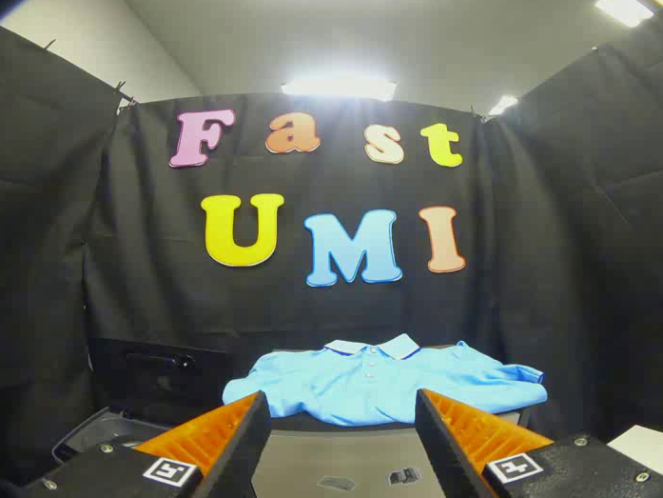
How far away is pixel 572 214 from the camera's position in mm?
770

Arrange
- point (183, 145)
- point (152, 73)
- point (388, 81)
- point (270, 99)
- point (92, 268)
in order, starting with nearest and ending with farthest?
point (92, 268)
point (183, 145)
point (270, 99)
point (152, 73)
point (388, 81)

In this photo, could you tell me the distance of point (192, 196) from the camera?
114.3 centimetres

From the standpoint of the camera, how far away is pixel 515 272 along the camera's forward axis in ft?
3.26

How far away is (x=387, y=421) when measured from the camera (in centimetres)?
28.5

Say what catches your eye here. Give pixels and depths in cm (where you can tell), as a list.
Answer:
- white sheet (658, 449)
- handle (163, 360): 53.0 cm
- light blue polo shirt (387, 383): 36.5 cm

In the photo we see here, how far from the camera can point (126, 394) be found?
0.52 m

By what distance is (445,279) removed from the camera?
112.7cm

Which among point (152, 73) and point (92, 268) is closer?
point (92, 268)

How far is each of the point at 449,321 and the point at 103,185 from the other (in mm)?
1522

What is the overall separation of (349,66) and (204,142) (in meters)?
2.42

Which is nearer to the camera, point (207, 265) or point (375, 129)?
point (207, 265)

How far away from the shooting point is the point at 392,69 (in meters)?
2.78

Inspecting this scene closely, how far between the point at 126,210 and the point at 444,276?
1278 millimetres

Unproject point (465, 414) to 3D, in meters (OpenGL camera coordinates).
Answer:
(0.057, -0.082, -0.108)

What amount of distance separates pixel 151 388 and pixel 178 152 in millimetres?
1068

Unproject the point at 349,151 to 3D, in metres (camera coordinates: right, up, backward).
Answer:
(0.072, 0.475, -1.269)

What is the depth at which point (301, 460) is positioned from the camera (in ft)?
0.97
